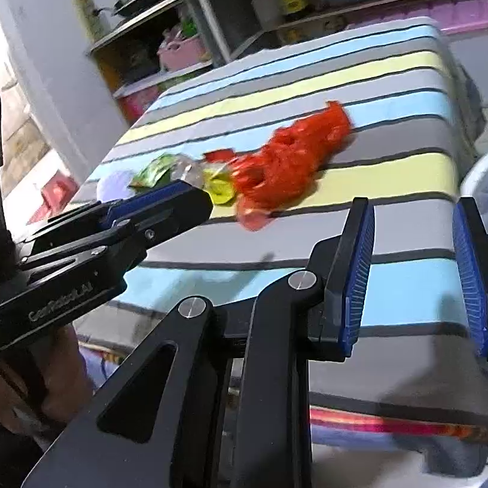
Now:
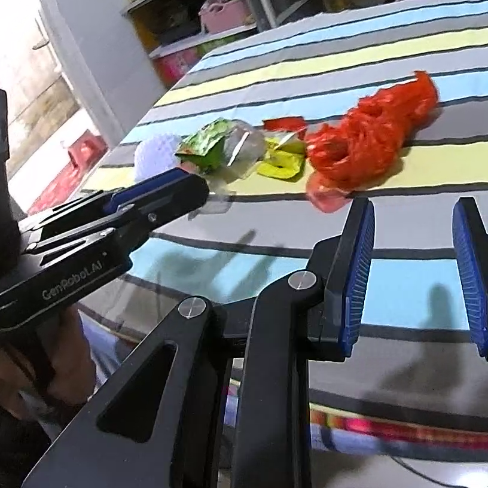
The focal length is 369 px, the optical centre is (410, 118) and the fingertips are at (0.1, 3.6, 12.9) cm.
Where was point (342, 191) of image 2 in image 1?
[264, 212]
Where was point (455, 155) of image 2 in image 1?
[363, 174]
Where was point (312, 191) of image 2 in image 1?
[240, 213]
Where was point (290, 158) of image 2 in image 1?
[224, 186]
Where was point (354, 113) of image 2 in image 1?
[271, 143]
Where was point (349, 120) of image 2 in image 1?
[266, 149]
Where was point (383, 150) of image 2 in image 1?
[295, 174]
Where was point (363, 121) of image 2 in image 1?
[278, 149]
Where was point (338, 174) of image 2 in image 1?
[259, 197]
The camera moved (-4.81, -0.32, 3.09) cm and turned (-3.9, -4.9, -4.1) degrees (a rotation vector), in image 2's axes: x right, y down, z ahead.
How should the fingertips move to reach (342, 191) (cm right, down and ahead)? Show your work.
Match in image 1: (264, 212)
Lens distortion: too large to triangulate
Depth ~ 25.2 cm
Right of the camera = (x - centre x) * depth / focal length = (342 - 410) * 25.2 / 369 = -4.6 cm
Down from the camera = (y - centre y) * depth / focal length = (191 - 118) * 25.2 / 369 = 5.0 cm
Offset = (right, down, depth) - fingertips = (-4.6, 5.0, 25.2) - (0.1, 3.6, 12.9) = (-4.7, 1.4, 12.3) cm
Between the fingers? no
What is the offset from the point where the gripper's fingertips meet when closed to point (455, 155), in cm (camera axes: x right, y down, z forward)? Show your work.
Match in image 1: (363, 174)
Lens distortion: small
Without the rotation = (363, 174) rotated by (3.9, 4.9, 4.1) degrees = (392, 146)
Shift in x = 392 - 455 = -63 px
Pixels from centre = 392 - 410 = -18 px
Depth = (focal length * move right - pixels from centre * move ahead) / shift = (369 * (-4.81) - (-18) * 3.09) / (-63) = (-1774.89 - (-55.62)) / (-63) = -1719.27 / (-63) = 27.3 cm
Right of the camera = (x - centre x) * depth / focal length = (455 - 410) * 27.3 / 369 = 3.3 cm
Down from the camera = (y - centre y) * depth / focal length = (155 - 118) * 27.3 / 369 = 2.7 cm
Offset = (right, down, depth) - fingertips = (3.3, 2.7, 27.3) - (0.1, 3.6, 12.9) = (3.2, -0.9, 14.4) cm
Between the fingers? no
